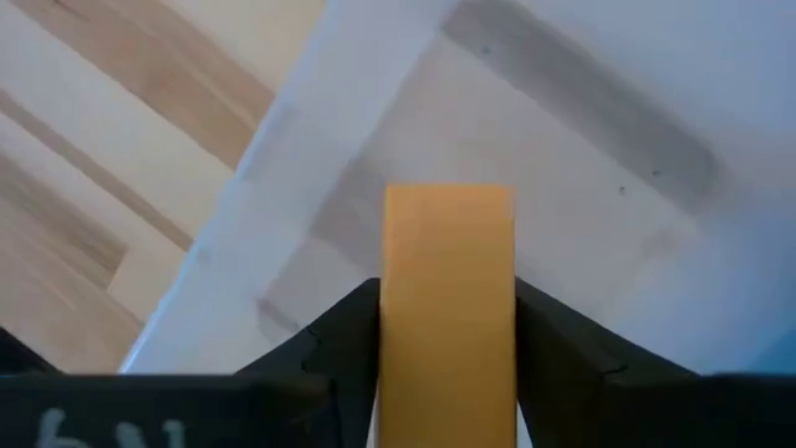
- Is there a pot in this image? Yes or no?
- No
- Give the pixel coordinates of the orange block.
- (449, 299)
